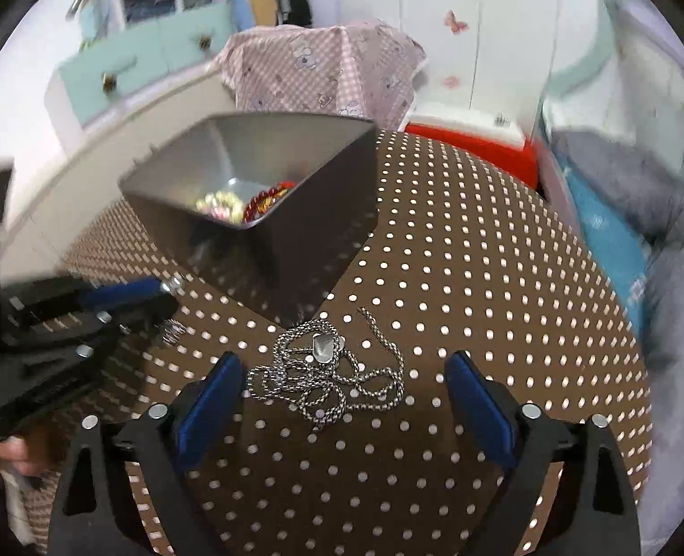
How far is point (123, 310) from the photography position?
0.363ft

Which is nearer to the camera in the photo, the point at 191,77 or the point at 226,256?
the point at 226,256

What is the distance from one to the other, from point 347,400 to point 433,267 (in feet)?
0.280

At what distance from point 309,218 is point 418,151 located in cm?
17.7

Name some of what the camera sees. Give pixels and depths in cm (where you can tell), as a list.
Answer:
- box (272,238): 8.7 cm
- tangled silver chain necklace (329,373)

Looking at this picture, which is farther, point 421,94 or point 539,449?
point 421,94

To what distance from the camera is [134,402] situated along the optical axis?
110mm

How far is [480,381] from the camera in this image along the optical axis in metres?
0.078

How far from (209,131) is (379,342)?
19.6cm

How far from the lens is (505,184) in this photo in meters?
0.191

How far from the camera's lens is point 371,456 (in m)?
0.094

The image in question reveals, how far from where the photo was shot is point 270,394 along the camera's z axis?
11.3 centimetres

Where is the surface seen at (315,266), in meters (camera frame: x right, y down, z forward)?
(-0.012, -0.005, 0.119)

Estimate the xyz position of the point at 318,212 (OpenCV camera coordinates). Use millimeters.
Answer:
(-9, -26, 105)

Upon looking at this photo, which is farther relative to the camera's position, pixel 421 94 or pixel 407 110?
pixel 421 94

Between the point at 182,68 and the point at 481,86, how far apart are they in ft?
4.477

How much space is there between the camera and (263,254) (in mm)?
90

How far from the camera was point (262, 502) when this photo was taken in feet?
0.271
